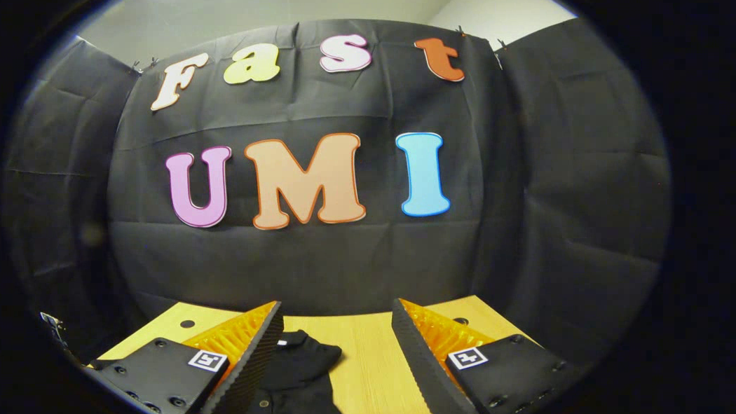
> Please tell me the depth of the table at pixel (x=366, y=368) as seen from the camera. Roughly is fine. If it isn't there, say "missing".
429 millimeters
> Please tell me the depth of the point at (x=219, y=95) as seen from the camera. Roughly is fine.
572 millimeters
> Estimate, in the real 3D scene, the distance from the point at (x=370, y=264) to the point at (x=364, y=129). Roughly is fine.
454 millimeters
